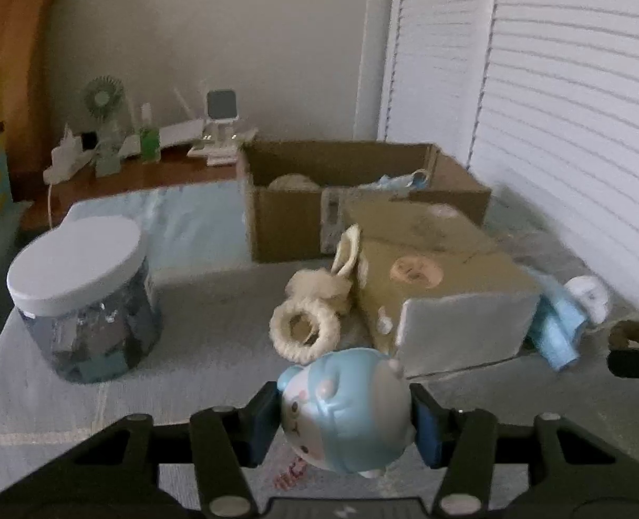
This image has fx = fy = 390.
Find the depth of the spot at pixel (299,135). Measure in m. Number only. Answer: 1.029
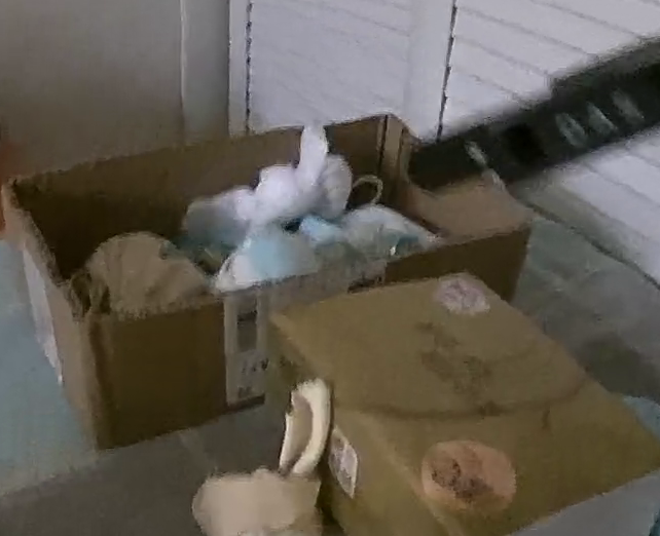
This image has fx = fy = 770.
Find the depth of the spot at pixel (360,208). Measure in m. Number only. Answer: 0.424
